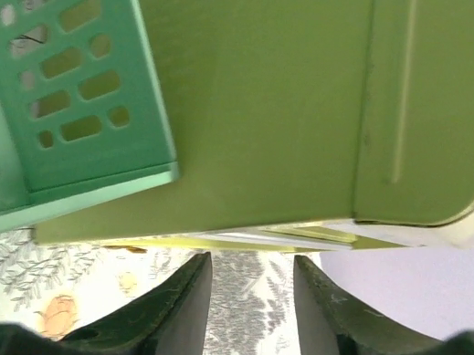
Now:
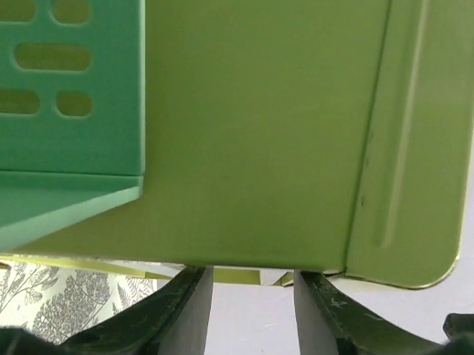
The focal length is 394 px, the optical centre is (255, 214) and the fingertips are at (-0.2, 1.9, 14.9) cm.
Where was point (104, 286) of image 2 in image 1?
[255, 262]
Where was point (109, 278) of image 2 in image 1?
[259, 255]
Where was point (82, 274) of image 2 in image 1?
[228, 253]
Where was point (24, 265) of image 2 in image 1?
[168, 249]
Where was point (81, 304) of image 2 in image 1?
[232, 279]
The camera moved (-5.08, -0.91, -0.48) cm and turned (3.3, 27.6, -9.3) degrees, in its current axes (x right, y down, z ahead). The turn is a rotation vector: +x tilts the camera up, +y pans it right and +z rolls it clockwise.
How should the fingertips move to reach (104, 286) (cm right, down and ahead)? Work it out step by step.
Same point in image 1: (255, 262)
Lens distortion: small
Without the rotation = (255, 262) rotated by (-3.3, -27.6, 9.3) degrees = (37, 276)
Disparity in x = 37 - 104 = -67 px
Pixels from centre = 37 - 255 = -218 px
Depth = (focal length * move right - pixels from centre * move ahead) / disparity = (394 * (-5.08) - (-218) * (-0.48)) / (-67) = (-2001.52 - 104.64) / (-67) = -2106.16 / (-67) = 31.4 cm
Right of the camera = (x - centre x) * depth / focal length = (104 - 255) * 31.4 / 394 = -12.0 cm
Down from the camera = (y - centre y) * depth / focal length = (286 - 214) * 31.4 / 394 = 5.7 cm
Offset = (right, down, depth) - fingertips = (-12.0, 5.7, 31.4) - (-0.2, 1.9, 14.9) = (-11.8, 3.8, 16.5) cm
Would the fingertips close on that exact spot? no
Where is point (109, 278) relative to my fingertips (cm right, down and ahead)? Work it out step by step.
Same point in image 1: (259, 255)
Lens distortion: small
Without the rotation = (259, 255) rotated by (-3.3, -27.6, 9.3) degrees = (44, 268)
Disparity in x = 44 - 109 = -65 px
Pixels from centre = 44 - 255 = -211 px
Depth = (focal length * move right - pixels from centre * move ahead) / disparity = (394 * (-5.08) - (-211) * (-0.48)) / (-65) = (-2001.52 - 101.28) / (-65) = -2102.8 / (-65) = 32.4 cm
Right of the camera = (x - centre x) * depth / focal length = (109 - 255) * 32.4 / 394 = -12.0 cm
Down from the camera = (y - centre y) * depth / focal length = (278 - 214) * 32.4 / 394 = 5.3 cm
Offset = (right, down, depth) - fingertips = (-12.0, 5.3, 32.4) - (-0.2, 1.9, 14.9) = (-11.8, 3.4, 17.5) cm
Would the fingertips close on that exact spot? no
